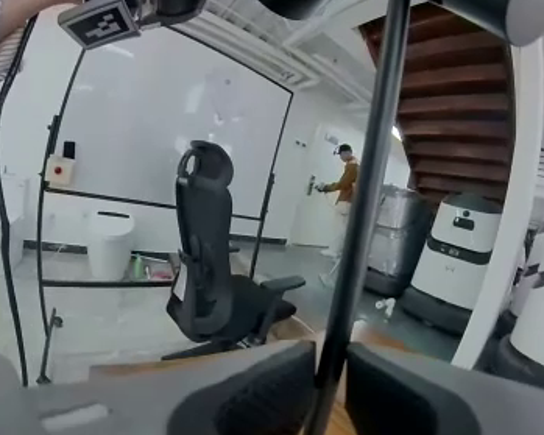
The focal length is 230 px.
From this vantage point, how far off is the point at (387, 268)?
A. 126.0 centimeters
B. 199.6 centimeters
B
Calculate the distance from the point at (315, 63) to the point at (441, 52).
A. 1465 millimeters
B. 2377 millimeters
A
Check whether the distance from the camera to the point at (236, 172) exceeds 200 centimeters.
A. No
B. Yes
A
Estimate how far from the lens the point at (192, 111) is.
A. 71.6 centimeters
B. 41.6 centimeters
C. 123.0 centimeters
C
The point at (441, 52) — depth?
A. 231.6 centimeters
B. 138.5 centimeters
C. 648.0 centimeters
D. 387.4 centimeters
B
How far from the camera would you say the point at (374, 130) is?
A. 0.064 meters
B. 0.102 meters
B
